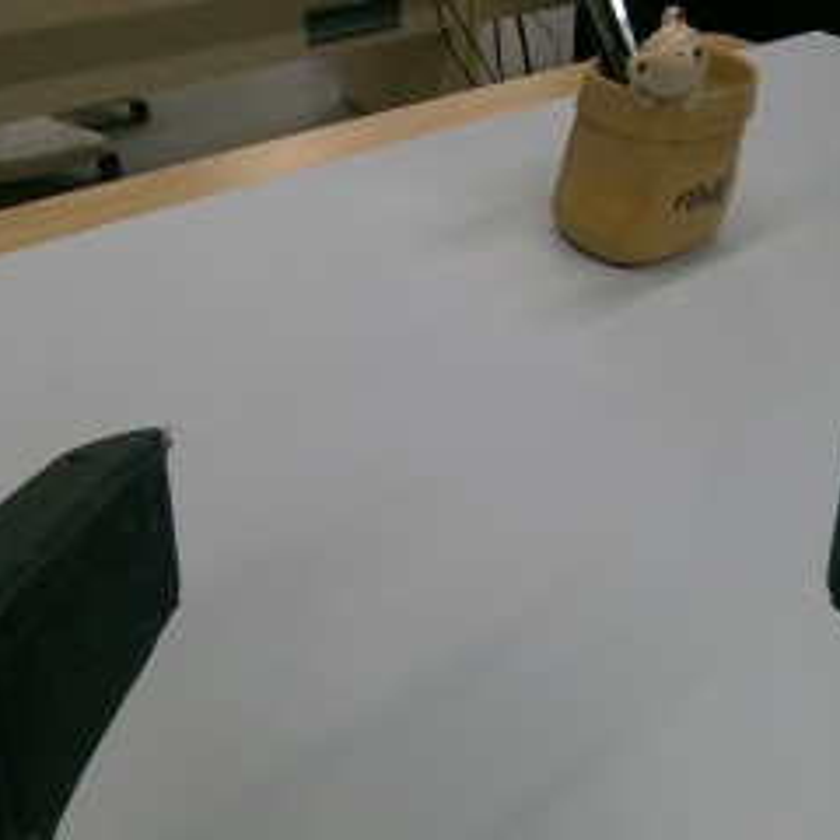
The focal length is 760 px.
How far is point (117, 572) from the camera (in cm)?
8.4
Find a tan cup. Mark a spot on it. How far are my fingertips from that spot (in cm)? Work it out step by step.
Where the fingertips would meet: at (493, 462), depth ≈ 11.2 cm
Tan cup: at (649, 173), depth ≈ 32.2 cm
Ahead = object depth - fingertip depth = 32.2 - 11.2 = 21.0 cm
Right of the fingertips ≈ 8.7 cm
Down from the fingertips ≈ -11.1 cm
Straight-line distance = √(ahead² + right² + down²) = √(21.0² + 8.7² + (-11.1)²) = 25.3 cm
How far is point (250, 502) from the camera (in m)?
0.248
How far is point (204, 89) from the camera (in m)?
2.177
